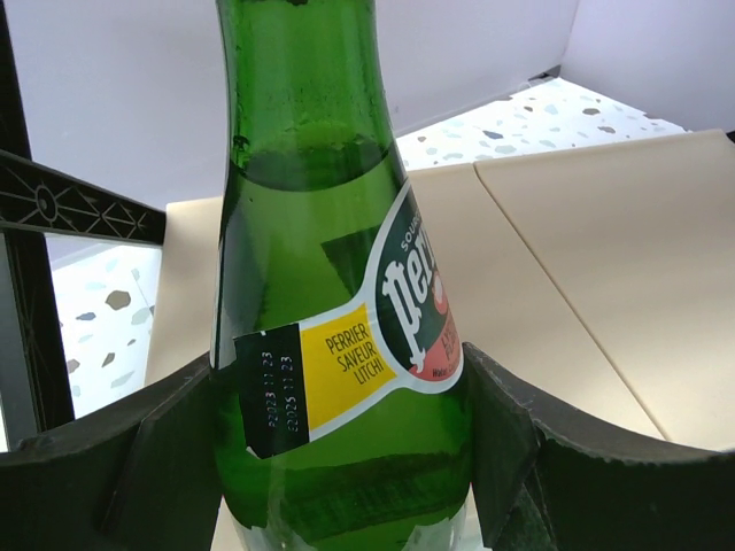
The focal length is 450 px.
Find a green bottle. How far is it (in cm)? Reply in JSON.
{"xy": [342, 450], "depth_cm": 8.4}
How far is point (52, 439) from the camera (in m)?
0.075
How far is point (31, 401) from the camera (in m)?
0.160
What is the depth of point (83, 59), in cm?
28.2
